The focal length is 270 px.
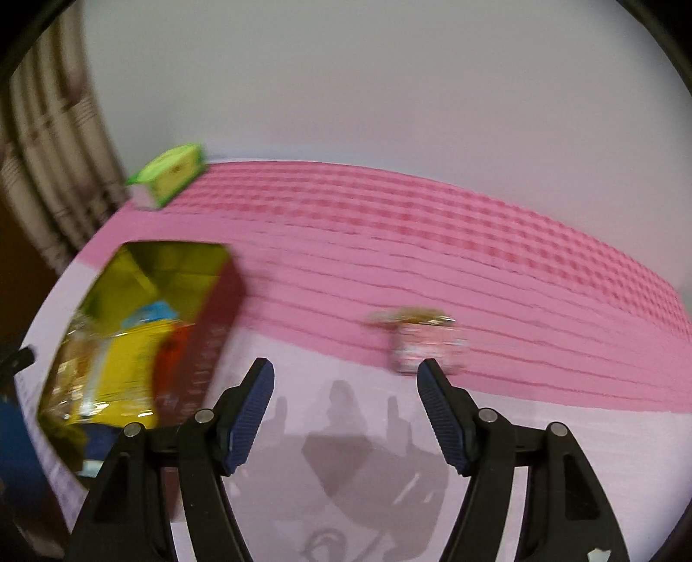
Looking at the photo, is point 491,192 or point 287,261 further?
point 491,192

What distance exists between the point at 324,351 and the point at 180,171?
400 millimetres

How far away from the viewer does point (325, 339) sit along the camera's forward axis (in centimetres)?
20.2

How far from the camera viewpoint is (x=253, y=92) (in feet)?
1.05

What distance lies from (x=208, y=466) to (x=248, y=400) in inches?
1.29

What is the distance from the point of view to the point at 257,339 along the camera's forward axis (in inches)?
8.03

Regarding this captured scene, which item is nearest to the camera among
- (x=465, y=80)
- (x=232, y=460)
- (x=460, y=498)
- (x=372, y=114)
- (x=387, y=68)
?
(x=232, y=460)

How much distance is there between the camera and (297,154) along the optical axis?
390 millimetres

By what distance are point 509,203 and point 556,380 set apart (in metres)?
0.26

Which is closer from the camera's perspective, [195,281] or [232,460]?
[232,460]

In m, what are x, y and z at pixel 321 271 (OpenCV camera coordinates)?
(-0.020, -0.020, 0.244)

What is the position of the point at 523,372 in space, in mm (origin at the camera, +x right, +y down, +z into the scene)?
(144, 64, 171)

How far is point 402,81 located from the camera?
252 mm

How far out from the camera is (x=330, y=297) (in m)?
0.23

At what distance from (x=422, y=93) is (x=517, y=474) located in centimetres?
40.4

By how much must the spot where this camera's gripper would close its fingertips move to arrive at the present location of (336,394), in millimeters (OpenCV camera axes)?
(-6, 34, 46)

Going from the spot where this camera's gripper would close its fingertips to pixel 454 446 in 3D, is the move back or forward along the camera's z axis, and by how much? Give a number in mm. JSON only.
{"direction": "back", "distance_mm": 63}

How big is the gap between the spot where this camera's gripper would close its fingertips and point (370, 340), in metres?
0.07

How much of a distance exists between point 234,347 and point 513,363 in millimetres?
227

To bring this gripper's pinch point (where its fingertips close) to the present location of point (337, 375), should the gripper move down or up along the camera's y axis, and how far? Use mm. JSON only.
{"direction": "down", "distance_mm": 23}

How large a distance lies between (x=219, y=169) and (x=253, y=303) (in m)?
0.34

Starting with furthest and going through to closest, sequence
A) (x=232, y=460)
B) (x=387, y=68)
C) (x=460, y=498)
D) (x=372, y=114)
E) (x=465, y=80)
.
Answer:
(x=372, y=114) > (x=387, y=68) > (x=465, y=80) > (x=460, y=498) > (x=232, y=460)

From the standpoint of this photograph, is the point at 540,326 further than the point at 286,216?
No

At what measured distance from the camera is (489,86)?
0.21 meters

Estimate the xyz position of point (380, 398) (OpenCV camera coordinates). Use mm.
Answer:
(25, 73, 172)

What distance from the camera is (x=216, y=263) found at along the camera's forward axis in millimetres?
225

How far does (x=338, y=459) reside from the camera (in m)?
0.15
